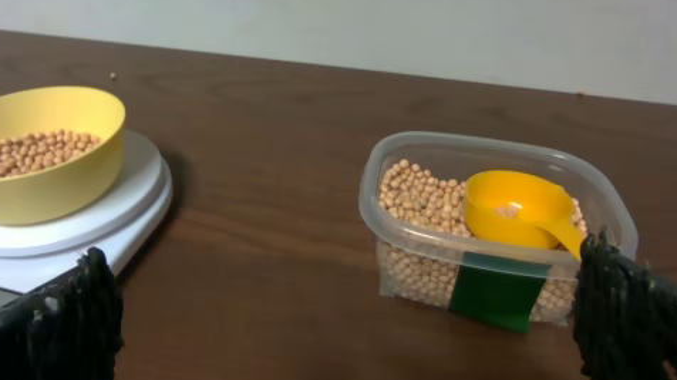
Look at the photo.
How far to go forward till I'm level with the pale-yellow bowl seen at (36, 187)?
0.156 m ahead.
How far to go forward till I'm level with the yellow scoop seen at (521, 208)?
0.178 m ahead.
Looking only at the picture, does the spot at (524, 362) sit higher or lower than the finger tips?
The spot at (524, 362) is lower in the picture.
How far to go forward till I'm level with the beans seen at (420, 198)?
0.202 m ahead.
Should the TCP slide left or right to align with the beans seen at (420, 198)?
Right, that's it.
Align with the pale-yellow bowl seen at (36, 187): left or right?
Left, no doubt.
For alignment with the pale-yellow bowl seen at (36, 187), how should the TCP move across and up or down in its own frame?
You'd move 0.176 m left and 0.069 m down.
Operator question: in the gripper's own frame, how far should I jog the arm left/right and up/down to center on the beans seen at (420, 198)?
To line the gripper up with the beans seen at (420, 198) in its own frame, it should move 0.057 m right and 0.105 m down.
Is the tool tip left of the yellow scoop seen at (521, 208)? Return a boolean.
True
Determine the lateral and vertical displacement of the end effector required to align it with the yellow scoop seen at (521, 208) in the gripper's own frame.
Move the gripper 0.117 m right and 0.097 m down.
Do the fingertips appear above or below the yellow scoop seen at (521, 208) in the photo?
In the photo, the fingertips are below the yellow scoop seen at (521, 208).
